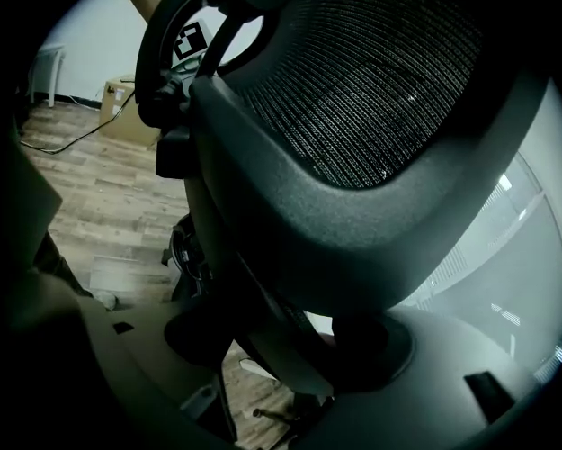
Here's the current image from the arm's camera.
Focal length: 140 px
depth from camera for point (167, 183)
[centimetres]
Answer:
102.8 centimetres
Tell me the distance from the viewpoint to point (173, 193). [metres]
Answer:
1.035 metres
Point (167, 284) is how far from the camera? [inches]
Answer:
27.1 inches
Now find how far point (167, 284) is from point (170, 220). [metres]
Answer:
0.494 metres
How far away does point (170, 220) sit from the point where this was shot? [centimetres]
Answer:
90.9 centimetres
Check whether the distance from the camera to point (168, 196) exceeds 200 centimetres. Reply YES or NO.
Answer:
NO
